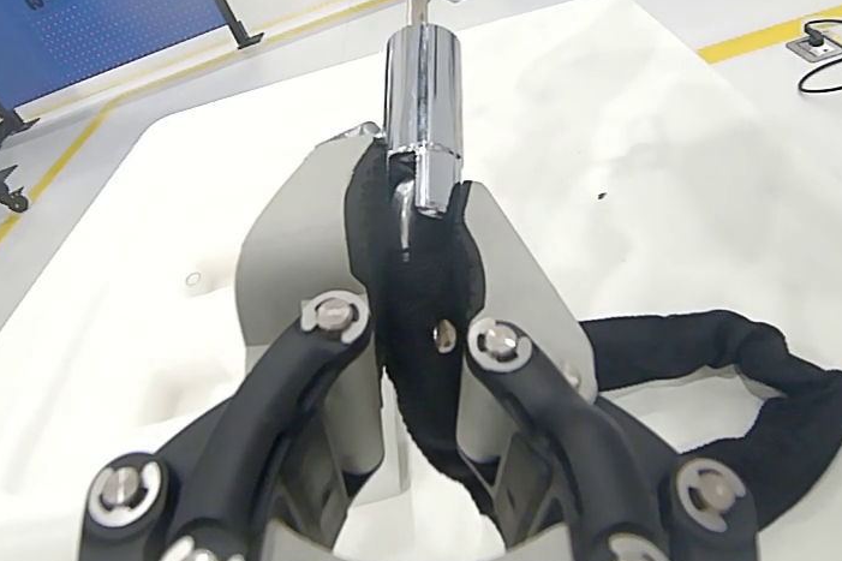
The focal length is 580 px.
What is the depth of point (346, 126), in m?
0.560
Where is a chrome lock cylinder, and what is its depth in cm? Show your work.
Pixel: (422, 84)
Edge pixels: (384, 118), (461, 118)
Apparent size = 461 - 384 = 77 px
Physical size ≈ 1.7 cm
Depth = focal length · physical size / apparent size = 580 · 1.7 / 77 = 12.8 cm
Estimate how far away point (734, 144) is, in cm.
37.8
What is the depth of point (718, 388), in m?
0.249
